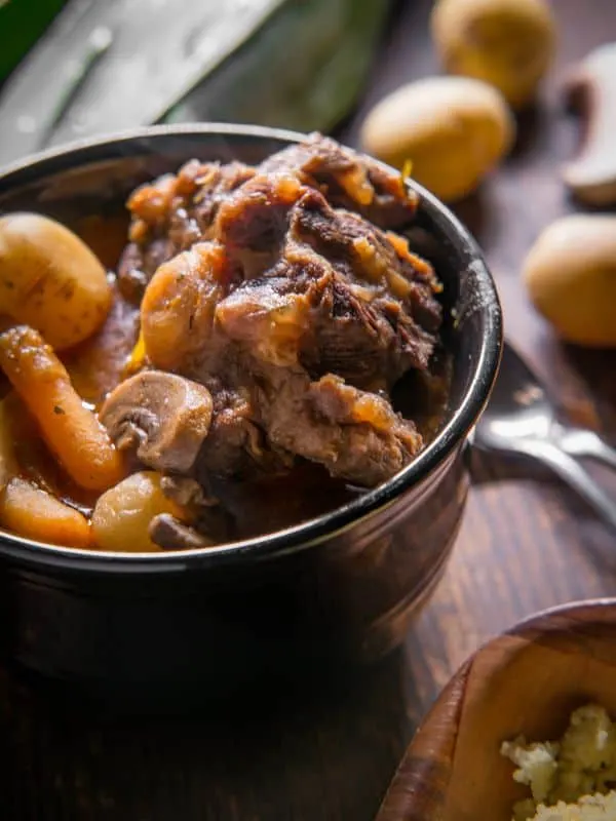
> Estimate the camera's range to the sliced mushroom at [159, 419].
~36.0 cm.
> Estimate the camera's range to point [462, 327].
~39.6 cm.
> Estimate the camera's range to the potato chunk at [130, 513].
~35.8 cm.
